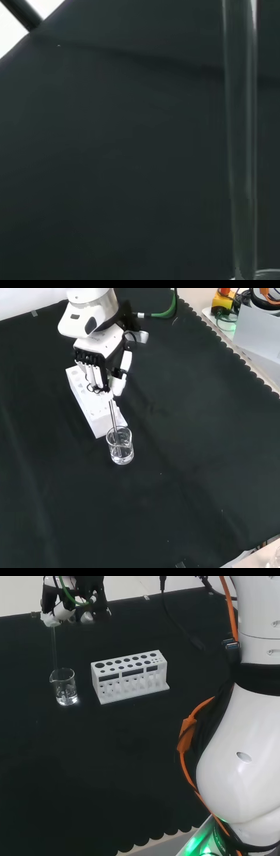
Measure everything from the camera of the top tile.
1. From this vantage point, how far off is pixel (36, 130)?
Pixel (36, 130) appears at a camera distance of 51.5 cm.
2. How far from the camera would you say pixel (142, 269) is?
In camera coordinates, pixel (142, 269) has a depth of 39.5 cm.
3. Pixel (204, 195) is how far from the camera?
By my estimate, pixel (204, 195) is 42.9 cm from the camera.
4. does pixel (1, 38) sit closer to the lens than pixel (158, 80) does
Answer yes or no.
no
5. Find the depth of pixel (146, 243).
The range from the camera to pixel (146, 243) is 40.9 cm.
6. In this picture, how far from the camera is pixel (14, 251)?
The picture puts pixel (14, 251) at a depth of 42.7 cm.
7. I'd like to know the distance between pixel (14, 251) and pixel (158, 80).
The vector from pixel (14, 251) to pixel (158, 80) has a length of 18.7 cm.
